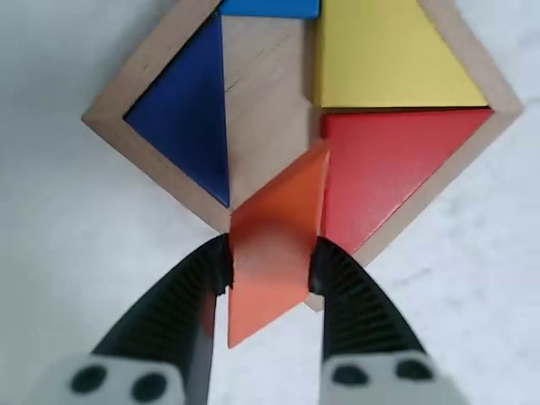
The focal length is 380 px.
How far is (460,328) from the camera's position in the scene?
0.629 ft

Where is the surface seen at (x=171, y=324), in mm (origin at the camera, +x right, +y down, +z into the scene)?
(-26, 29, 92)

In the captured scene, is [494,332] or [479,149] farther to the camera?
[494,332]

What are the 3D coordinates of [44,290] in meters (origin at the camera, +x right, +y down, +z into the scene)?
(-0.095, 0.035, 0.153)

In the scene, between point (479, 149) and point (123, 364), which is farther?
point (479, 149)

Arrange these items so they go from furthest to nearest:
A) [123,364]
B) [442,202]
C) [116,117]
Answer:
[442,202]
[116,117]
[123,364]

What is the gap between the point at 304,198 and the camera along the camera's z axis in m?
0.113

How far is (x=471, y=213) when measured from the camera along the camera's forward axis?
175 mm

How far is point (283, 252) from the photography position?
0.402 feet

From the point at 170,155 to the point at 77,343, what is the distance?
0.091 meters

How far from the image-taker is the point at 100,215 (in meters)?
0.150

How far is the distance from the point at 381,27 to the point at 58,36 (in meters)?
0.114

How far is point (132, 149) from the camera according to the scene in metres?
0.142

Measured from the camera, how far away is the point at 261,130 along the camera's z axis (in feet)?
0.496

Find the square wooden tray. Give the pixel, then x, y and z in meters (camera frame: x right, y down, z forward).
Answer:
(126, 136), at (-0.057, -0.025, 0.141)

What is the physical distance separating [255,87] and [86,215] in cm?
8.3

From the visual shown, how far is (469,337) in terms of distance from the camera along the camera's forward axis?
0.195m

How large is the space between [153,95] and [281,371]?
13.5 centimetres
